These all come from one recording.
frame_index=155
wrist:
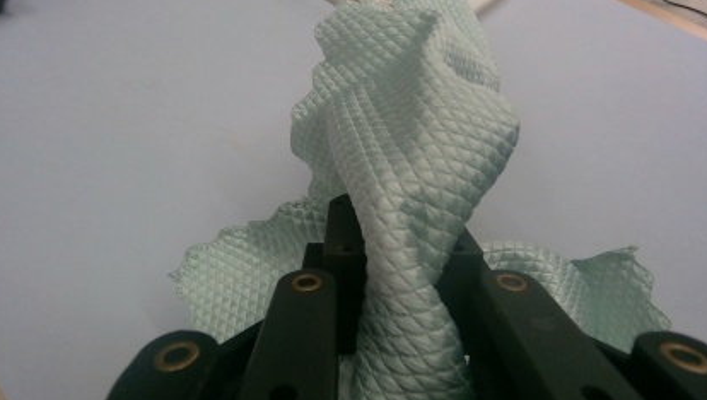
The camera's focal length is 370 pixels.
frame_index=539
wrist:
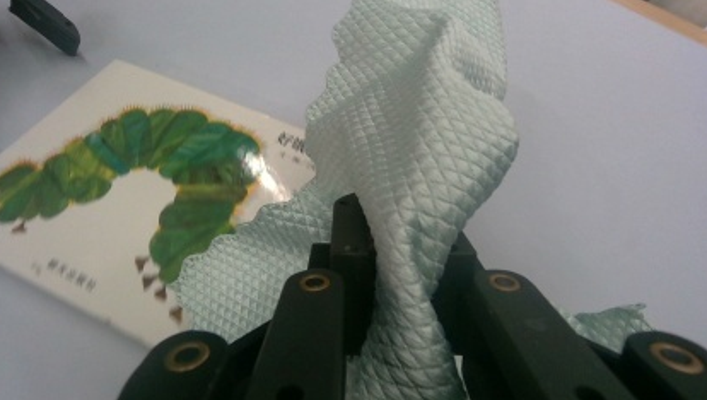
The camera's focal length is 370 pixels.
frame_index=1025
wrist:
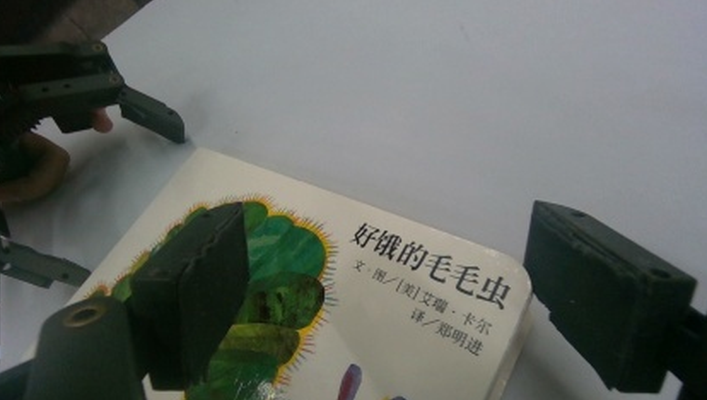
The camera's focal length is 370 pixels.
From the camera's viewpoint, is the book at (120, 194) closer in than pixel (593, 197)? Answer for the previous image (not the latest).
yes
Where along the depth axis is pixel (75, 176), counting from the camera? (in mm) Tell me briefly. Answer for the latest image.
It's 263 millimetres away.
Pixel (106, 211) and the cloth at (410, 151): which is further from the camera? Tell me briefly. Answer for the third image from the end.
Probably pixel (106, 211).
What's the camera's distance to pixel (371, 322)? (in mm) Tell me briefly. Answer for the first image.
About 76 millimetres.
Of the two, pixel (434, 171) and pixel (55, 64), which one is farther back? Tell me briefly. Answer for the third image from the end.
Pixel (55, 64) is the more distant one.
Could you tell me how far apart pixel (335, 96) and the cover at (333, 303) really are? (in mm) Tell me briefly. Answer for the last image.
roughly 134 millimetres
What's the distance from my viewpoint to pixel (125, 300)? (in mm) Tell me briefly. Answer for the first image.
Roughly 175 millimetres.
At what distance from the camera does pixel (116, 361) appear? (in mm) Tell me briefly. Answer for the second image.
That's 157 millimetres.
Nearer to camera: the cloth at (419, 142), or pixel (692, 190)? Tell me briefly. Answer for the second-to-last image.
The cloth at (419, 142) is the nearer one.
